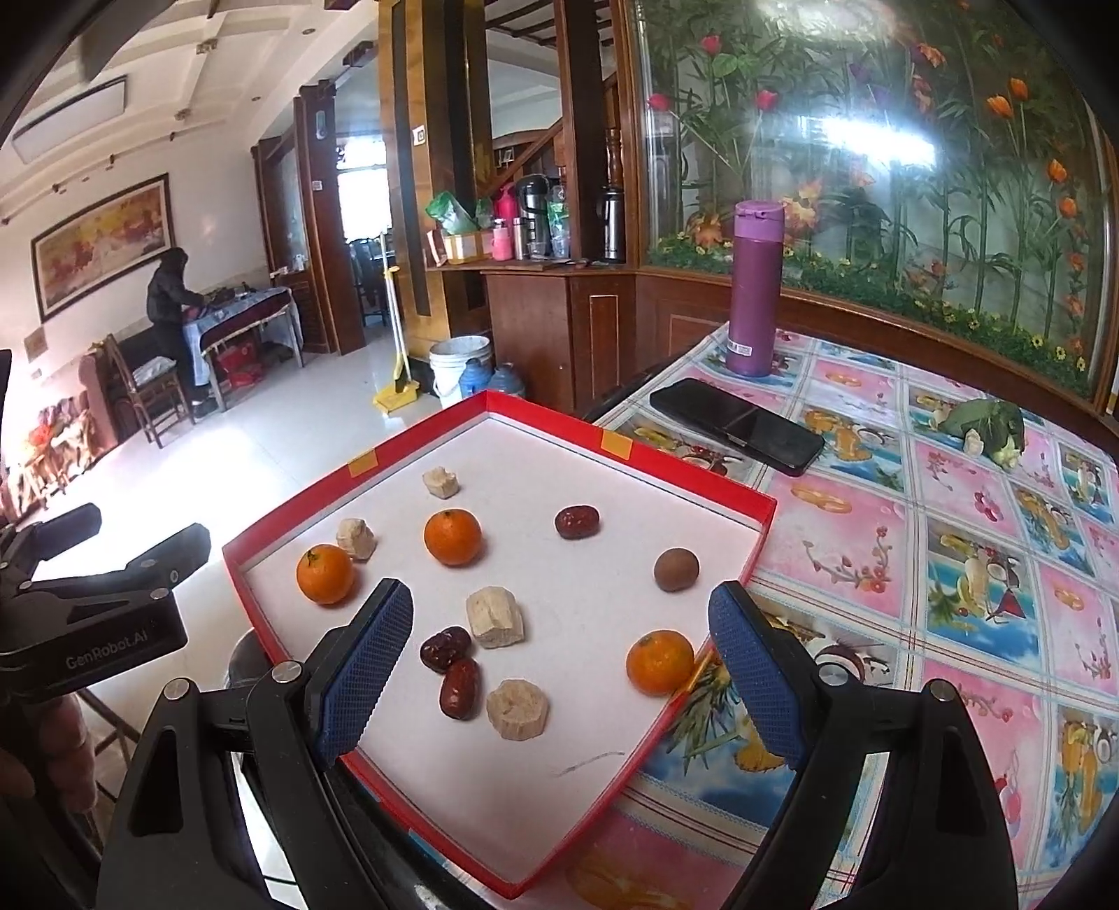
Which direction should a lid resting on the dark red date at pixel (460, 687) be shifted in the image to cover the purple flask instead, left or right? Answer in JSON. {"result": "right"}
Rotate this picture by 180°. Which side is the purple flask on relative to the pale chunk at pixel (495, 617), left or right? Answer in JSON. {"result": "left"}
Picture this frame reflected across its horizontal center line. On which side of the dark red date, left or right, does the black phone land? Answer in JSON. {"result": "right"}
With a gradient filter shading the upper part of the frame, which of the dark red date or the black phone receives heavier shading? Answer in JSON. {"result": "the black phone"}
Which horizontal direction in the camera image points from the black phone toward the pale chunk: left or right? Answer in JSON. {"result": "left"}
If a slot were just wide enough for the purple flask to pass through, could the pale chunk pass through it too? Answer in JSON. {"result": "yes"}
